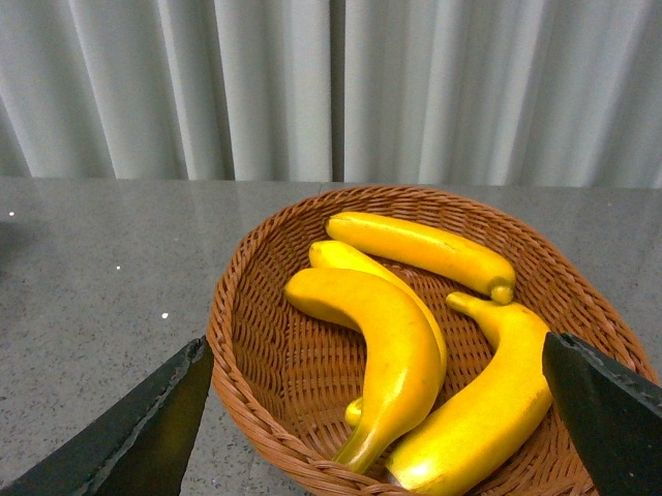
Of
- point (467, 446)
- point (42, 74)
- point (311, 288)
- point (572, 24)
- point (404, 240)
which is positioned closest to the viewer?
point (467, 446)

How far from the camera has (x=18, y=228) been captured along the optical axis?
0.500m

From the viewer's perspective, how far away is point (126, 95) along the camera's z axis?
596 mm

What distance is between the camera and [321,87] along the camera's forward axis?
57.9 cm

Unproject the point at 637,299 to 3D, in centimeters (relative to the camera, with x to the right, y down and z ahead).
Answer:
(28.5, 4.3, 38.0)

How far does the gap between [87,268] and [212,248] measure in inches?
4.98

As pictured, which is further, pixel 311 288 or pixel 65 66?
pixel 65 66

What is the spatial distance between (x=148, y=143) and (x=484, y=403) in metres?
0.622

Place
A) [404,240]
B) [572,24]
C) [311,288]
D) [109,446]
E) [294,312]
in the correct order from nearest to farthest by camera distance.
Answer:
[109,446]
[311,288]
[294,312]
[404,240]
[572,24]

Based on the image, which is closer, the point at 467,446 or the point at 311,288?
the point at 467,446

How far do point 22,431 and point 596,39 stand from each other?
0.735 m

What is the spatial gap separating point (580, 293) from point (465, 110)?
0.411 metres

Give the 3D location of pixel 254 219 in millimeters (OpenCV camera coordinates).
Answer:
(-97, -43, 524)

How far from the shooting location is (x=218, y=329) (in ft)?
0.800

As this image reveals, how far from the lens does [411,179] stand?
0.670 meters

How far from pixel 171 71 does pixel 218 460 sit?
526mm

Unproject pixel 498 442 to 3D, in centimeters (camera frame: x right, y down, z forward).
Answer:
(8.2, 9.3, 20.0)

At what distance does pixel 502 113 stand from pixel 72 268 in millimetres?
586

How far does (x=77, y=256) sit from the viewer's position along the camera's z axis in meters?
0.440

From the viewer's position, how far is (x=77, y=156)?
2.185 feet

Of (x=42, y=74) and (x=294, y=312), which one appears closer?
(x=294, y=312)

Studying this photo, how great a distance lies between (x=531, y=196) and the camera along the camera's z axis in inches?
23.33

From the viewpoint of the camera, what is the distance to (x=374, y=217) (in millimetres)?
397
